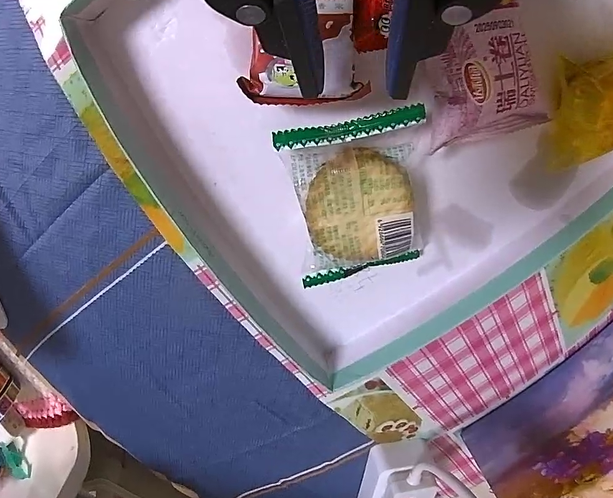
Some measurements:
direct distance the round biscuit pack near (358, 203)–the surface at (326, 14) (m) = 0.082
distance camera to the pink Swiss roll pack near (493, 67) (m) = 0.126
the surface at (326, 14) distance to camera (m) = 0.127
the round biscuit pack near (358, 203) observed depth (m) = 0.166
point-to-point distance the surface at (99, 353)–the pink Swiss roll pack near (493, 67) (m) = 0.275
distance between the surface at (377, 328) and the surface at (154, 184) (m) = 0.148
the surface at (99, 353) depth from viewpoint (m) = 0.224
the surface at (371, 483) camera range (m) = 0.287
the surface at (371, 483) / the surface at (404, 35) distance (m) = 0.334
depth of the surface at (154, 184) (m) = 0.153
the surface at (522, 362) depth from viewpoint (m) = 0.267
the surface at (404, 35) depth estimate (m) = 0.077
